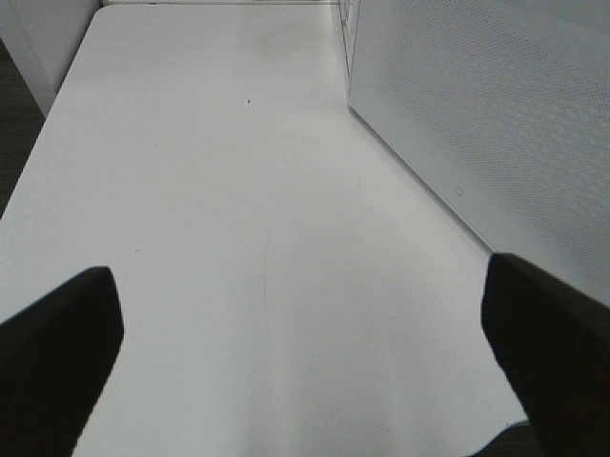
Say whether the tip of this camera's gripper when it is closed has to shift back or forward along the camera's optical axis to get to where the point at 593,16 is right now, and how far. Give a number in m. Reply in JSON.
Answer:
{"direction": "forward", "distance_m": 0.149}

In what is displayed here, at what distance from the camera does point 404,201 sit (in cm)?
47.6

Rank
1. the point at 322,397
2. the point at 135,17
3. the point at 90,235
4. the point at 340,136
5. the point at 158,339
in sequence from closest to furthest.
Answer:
the point at 322,397
the point at 158,339
the point at 90,235
the point at 340,136
the point at 135,17

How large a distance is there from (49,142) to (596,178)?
52.3cm

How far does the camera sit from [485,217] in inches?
16.53

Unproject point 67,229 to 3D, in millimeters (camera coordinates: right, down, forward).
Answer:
(-225, 21, 452)

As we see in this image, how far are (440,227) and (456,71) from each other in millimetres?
150

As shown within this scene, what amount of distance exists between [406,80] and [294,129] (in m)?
0.150

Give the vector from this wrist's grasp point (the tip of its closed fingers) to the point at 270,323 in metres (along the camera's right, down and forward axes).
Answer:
(-0.028, 0.065, 0.273)

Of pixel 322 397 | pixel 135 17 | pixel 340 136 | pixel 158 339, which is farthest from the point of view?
pixel 135 17

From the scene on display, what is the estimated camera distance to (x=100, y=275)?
0.112 m

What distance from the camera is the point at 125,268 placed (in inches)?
16.75

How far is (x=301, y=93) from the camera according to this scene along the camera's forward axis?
585 mm

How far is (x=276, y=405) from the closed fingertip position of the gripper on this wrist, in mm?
260

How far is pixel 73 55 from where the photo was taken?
0.640 m

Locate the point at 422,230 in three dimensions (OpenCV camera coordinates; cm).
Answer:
(11.5, 2.2, 45.4)

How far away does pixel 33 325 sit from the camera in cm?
9.0

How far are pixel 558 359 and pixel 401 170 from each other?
419mm

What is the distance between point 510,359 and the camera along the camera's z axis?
0.365 ft

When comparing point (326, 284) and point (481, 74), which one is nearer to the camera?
point (481, 74)

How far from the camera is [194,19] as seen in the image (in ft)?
2.265

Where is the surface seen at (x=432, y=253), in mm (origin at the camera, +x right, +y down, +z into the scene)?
(120, 43, 437)

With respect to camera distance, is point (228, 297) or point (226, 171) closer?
point (228, 297)

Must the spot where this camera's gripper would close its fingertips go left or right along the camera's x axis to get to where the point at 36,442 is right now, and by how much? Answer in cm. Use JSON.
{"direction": "left", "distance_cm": 4.8}

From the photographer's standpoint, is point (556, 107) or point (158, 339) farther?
point (158, 339)

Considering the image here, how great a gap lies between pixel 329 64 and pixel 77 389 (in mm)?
576

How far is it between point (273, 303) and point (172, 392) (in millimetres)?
104
